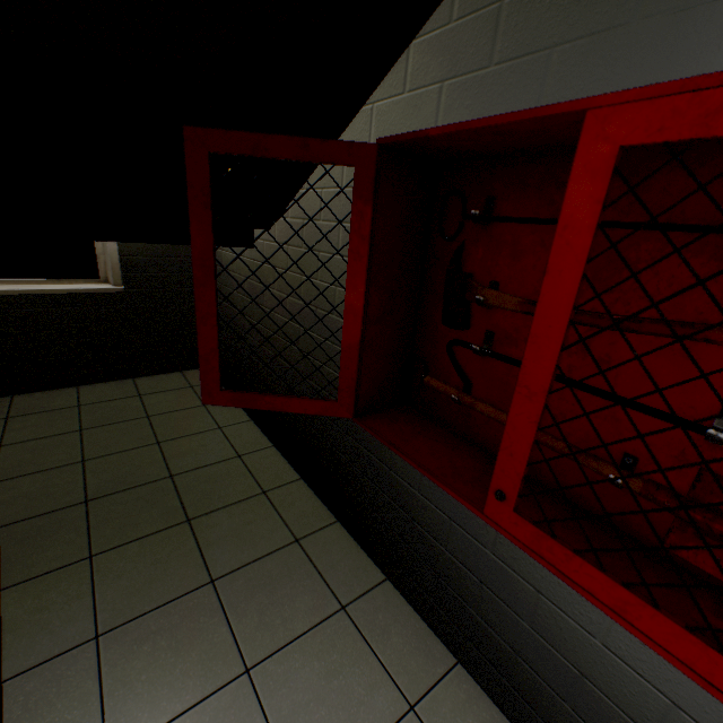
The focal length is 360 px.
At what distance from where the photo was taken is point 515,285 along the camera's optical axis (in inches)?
46.5

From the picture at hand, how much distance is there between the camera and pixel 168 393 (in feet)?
12.6

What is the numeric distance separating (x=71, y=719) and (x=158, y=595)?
1.63ft

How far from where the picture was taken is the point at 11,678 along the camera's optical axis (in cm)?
146

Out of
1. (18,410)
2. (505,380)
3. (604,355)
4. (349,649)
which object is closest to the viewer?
(604,355)

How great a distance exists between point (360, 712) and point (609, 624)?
1.04 meters

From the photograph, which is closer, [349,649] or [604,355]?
[604,355]

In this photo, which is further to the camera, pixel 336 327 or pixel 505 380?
pixel 336 327

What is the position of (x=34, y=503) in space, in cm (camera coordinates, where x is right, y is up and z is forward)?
(-209, -90, 230)

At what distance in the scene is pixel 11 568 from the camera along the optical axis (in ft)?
6.19

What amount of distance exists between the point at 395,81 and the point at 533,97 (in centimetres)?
66

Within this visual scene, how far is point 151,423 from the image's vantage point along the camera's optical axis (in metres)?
3.29

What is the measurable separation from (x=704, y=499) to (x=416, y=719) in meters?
1.39

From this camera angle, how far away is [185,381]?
164 inches

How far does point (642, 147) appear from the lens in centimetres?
88

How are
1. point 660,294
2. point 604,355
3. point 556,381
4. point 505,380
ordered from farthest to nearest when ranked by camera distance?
point 505,380 > point 556,381 > point 604,355 > point 660,294

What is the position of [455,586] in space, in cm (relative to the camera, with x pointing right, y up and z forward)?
(42, -100, 161)

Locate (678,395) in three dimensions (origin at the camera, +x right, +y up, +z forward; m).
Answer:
(0.78, -0.08, 0.89)

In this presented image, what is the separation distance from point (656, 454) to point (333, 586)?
1.68 metres

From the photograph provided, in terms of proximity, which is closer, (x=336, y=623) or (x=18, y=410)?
(x=336, y=623)

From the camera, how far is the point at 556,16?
3.25 feet

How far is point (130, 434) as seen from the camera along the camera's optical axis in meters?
3.09

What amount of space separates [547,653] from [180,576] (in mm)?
1755
